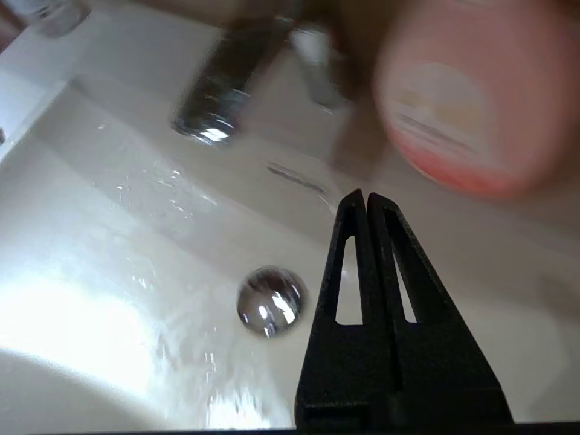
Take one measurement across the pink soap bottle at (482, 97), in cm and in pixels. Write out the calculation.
Actual size: about 11.5 cm
Edge pixels: (375, 97), (574, 97)
Size in the image = 574 - 375 = 199 px
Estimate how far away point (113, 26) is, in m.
0.456
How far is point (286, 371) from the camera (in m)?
0.364
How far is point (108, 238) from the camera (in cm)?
44.6
